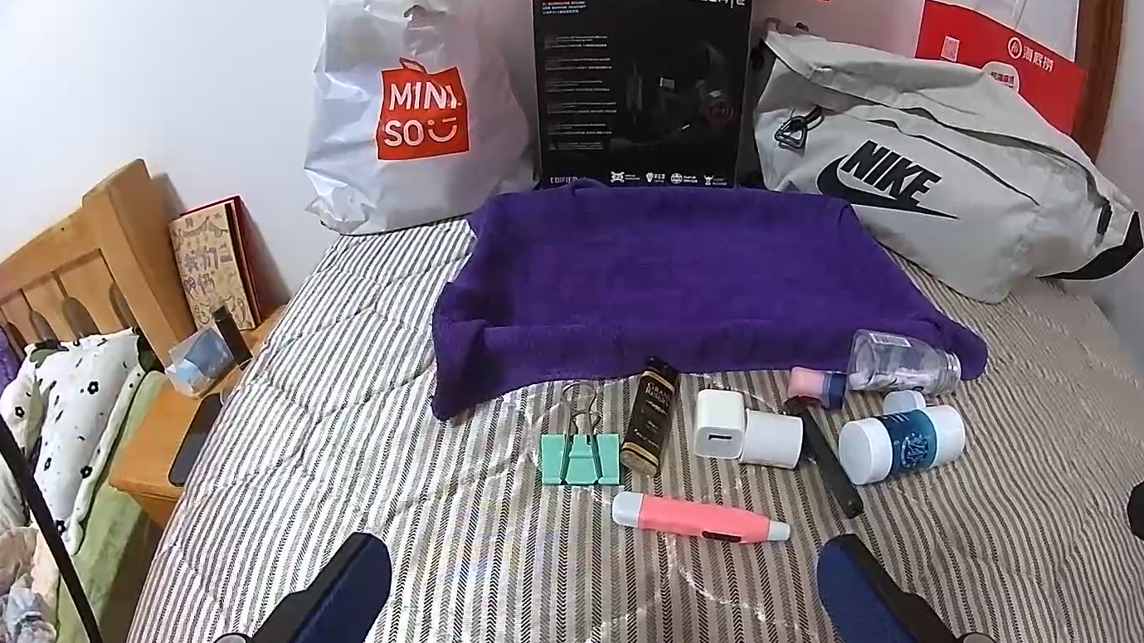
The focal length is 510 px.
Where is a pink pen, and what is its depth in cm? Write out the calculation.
Location: (634, 510)
Opposite edges: (612, 507), (790, 533)
Span in the image = √((790 − 612)² + (533 − 507)²) = 180 px
True span ≈ 8.9 cm
Distance = focal length × true span ÷ span in the image = 510 × 8.9 ÷ 180 = 25.2 cm
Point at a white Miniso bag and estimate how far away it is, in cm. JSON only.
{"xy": [416, 132], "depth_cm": 38.2}
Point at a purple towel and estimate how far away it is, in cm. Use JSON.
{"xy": [587, 278], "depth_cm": 39.0}
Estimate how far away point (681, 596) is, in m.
0.22
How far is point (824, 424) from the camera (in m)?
0.29
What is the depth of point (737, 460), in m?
0.28
